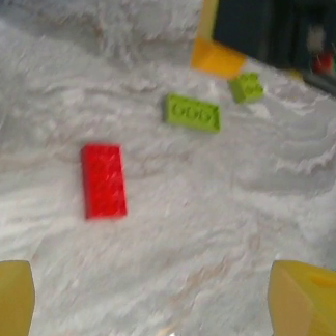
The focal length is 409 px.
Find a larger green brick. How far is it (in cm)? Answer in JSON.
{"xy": [192, 111], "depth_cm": 43.2}
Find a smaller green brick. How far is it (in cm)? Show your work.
Position in the image: (246, 87)
Endpoints: (231, 94), (260, 83)
Size in the image = sqrt((260 - 231)^2 + (94 - 83)^2) = 31 px
Actual size ≈ 3.7 cm
Distance from the camera = focal length * actual size / size in the image = 409 * 3.7 / 31 = 48.8 cm
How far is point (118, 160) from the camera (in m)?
0.357
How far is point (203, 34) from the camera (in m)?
0.236
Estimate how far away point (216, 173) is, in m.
0.427
